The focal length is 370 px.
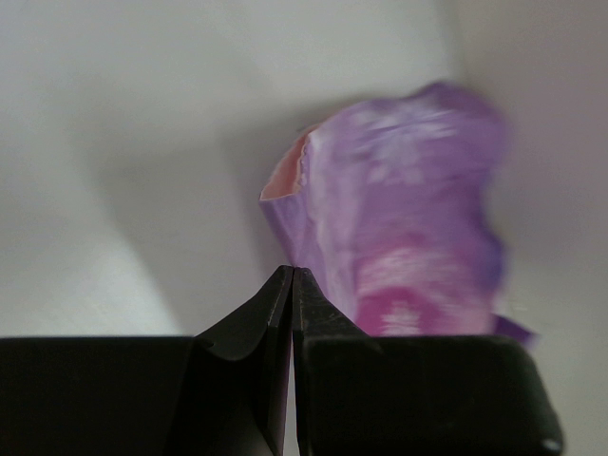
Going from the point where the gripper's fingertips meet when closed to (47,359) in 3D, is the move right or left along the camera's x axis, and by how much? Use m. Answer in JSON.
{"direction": "left", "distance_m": 0.017}

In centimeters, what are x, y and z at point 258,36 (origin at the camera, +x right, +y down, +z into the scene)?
(-3.3, -13.4, 25.1)

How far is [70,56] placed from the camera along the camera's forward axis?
0.186 m

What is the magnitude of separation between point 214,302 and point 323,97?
6.92 inches

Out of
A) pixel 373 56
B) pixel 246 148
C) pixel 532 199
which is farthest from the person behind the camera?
pixel 532 199

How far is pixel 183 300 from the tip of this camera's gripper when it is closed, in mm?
117

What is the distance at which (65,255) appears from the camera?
0.194 meters

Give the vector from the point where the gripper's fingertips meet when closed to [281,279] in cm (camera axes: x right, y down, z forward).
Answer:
(-0.3, -0.1, -2.5)

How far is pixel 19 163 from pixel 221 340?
16.9 centimetres

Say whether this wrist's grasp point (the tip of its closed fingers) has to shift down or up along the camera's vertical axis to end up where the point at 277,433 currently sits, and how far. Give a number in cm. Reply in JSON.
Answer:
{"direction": "down", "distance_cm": 2.8}

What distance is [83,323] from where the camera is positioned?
203 millimetres

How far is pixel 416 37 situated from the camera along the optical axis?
35.6cm

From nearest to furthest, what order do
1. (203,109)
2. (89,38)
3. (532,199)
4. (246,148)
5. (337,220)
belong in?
(89,38) → (203,109) → (246,148) → (337,220) → (532,199)

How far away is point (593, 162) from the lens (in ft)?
1.243

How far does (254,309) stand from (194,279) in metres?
0.155

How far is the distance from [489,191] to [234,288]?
1.225 ft

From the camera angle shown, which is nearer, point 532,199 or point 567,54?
point 567,54

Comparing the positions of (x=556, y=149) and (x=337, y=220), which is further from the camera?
(x=556, y=149)

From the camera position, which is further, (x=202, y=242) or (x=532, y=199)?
(x=532, y=199)

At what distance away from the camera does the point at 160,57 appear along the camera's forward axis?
213mm

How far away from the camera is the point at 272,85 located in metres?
0.261

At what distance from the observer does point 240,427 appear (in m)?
0.056

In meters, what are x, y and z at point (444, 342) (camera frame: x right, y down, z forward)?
(0.012, 0.010, 0.033)

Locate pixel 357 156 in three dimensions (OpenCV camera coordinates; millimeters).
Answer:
(39, -59, 286)

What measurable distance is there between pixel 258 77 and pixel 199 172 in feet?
0.261

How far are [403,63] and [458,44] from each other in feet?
0.337

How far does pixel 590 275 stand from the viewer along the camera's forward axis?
450mm
